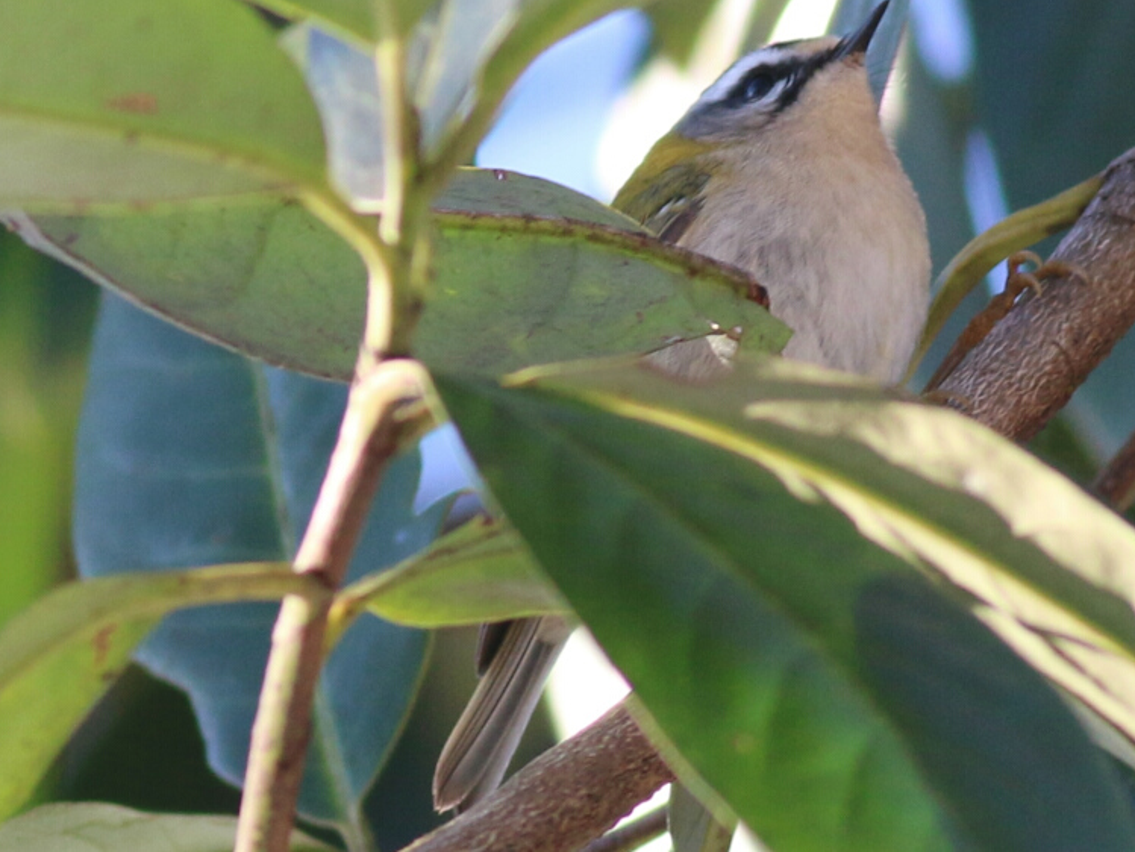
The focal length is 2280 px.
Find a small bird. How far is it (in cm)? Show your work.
Pixel: (775, 226)
Edge pixels: (446, 808), (881, 8)
Size in pixels = √((881 - 446)² + (808 - 8)²) = 911 px
True size ≈ 9.0 cm
Distance = focal length · true size / size in pixels = 2280 · 9.0 / 911 = 22.5 cm
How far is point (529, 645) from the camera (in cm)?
20.5
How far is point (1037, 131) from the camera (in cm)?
21.6
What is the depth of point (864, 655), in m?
0.121
